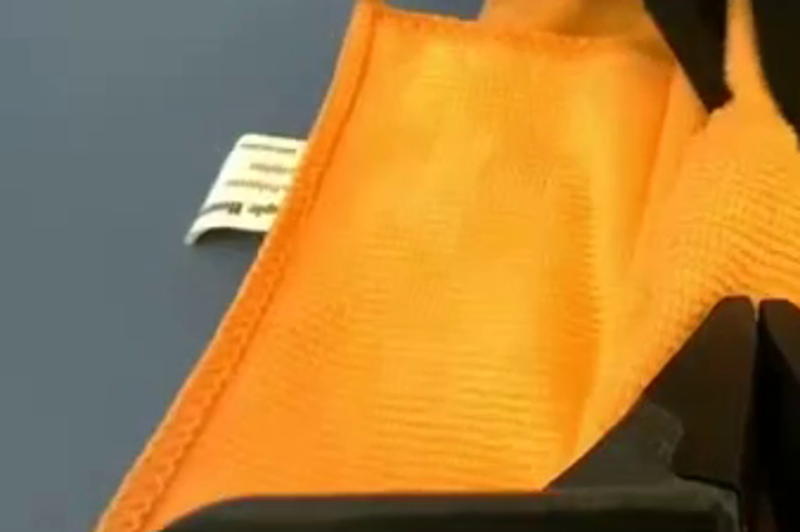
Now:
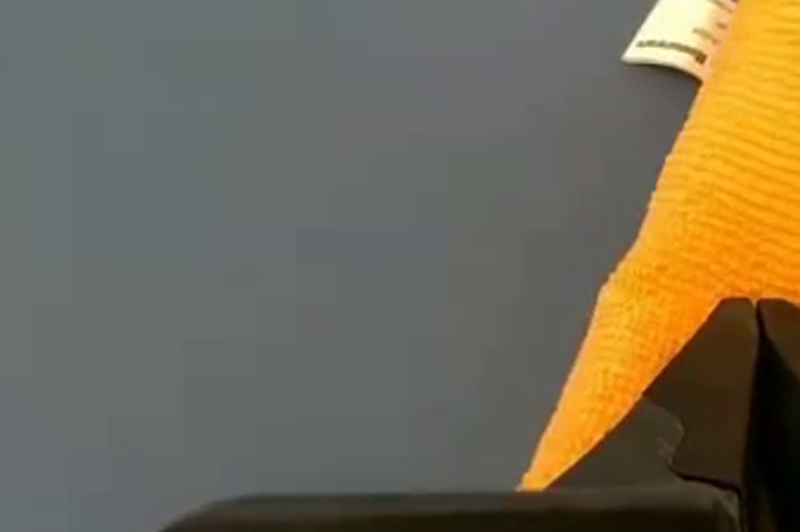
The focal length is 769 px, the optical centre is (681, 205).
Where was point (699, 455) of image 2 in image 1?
on the gripper
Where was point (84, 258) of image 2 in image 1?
out of view
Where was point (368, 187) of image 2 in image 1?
out of view
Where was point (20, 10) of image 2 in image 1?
out of view
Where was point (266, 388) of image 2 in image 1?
out of view
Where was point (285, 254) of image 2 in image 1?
out of view
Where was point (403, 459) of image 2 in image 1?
out of view
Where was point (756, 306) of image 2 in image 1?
on the gripper
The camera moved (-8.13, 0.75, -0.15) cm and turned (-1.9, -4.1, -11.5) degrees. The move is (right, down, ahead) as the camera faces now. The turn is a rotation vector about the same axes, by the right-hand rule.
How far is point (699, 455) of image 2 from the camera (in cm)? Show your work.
Match in image 1: it moves with the camera, so can't triangulate
Depth by eye ≈ 6.4 cm
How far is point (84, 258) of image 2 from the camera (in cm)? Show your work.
Match in image 1: out of view, so can't triangulate
Depth by eye ≈ 13.5 cm
